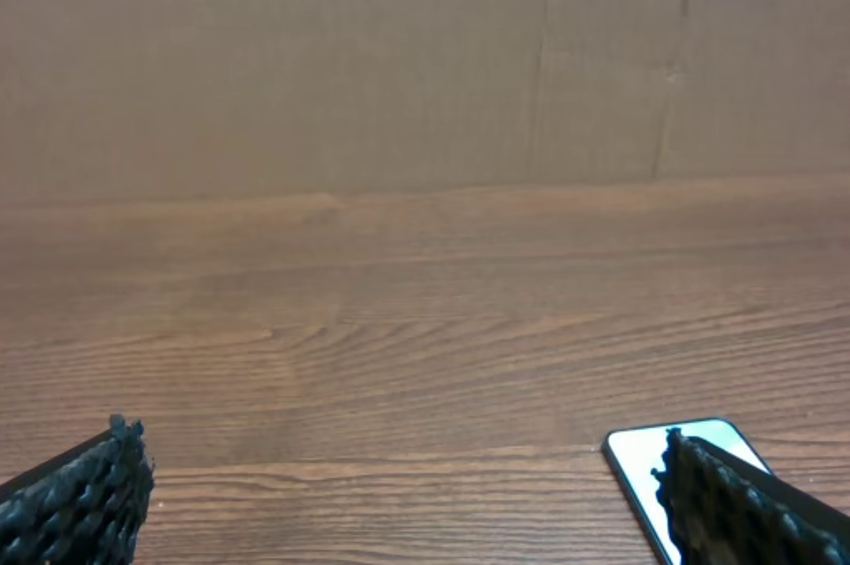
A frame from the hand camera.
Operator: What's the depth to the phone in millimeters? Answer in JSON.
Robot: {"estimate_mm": 292}
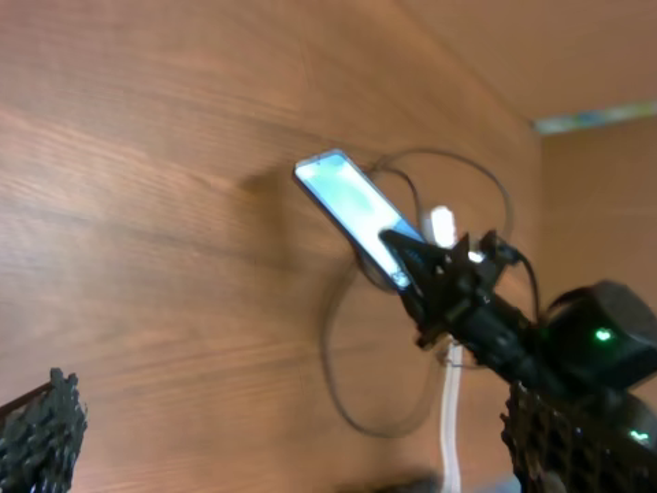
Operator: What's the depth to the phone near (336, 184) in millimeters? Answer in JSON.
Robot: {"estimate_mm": 440}
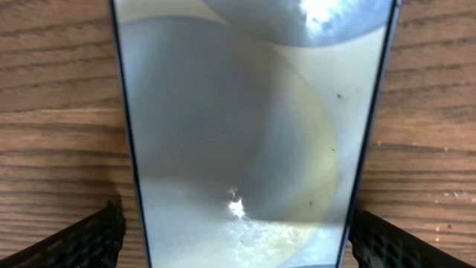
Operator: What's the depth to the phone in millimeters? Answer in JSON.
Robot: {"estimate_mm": 70}
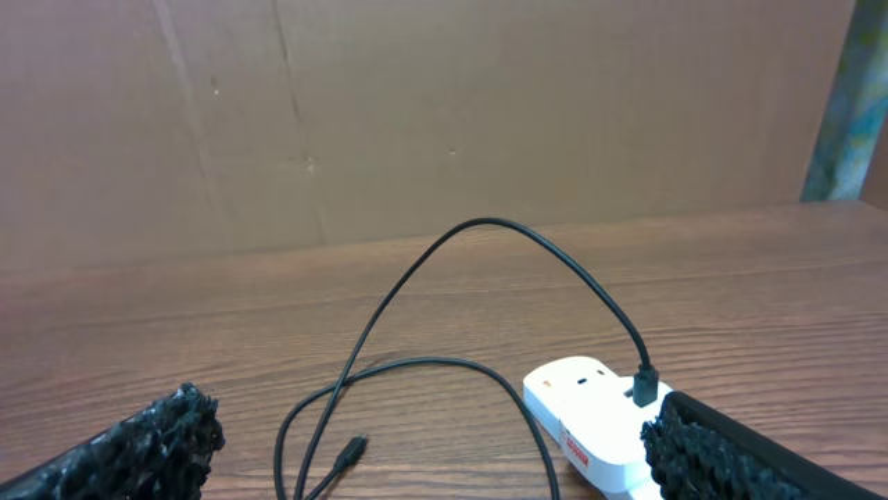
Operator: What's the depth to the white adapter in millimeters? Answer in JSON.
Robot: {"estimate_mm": 249}
